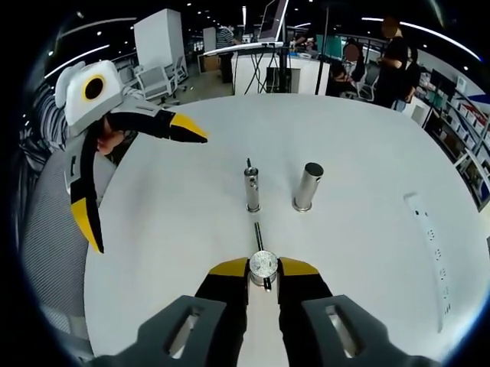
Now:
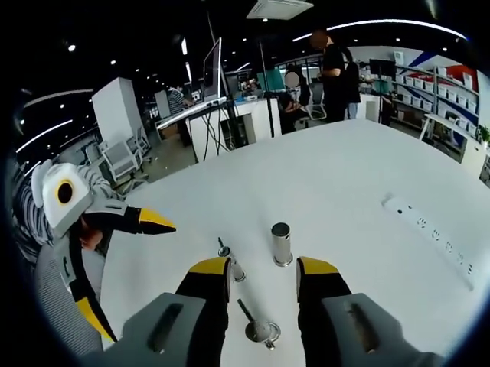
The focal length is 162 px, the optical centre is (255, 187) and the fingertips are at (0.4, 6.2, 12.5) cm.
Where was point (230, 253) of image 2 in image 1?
[257, 175]
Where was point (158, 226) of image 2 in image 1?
[189, 133]
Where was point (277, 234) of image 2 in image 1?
[310, 172]
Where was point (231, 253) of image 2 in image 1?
[257, 176]
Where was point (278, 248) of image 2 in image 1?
[302, 190]
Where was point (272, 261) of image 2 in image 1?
[290, 202]
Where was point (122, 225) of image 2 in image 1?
[149, 128]
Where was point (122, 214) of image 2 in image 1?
[153, 115]
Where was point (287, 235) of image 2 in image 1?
[319, 176]
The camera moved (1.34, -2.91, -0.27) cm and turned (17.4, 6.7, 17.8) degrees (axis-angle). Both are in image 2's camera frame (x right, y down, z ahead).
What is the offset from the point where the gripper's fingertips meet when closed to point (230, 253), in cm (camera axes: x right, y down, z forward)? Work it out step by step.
Same point in image 1: (257, 175)
Lens distortion: too large to triangulate
Depth by eye ≈ 15.3 cm
Right of the camera ≈ -2.5 cm
Down from the camera ≈ 6.7 cm
Offset = (right, down, depth) - fingertips = (-2.5, 6.7, 15.3) - (0.4, 6.2, 12.5) = (-2.9, 0.5, 2.8) cm
Between the fingers? no
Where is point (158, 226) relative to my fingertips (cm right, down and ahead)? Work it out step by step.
Same point in image 1: (189, 133)
Lens distortion: too large to triangulate
Depth by eye ≈ 16.0 cm
Right of the camera ≈ -11.3 cm
Down from the camera ≈ 4.6 cm
Offset = (right, down, depth) - fingertips = (-11.3, 4.6, 16.0) - (0.4, 6.2, 12.5) = (-11.7, -1.6, 3.5) cm
Between the fingers? no
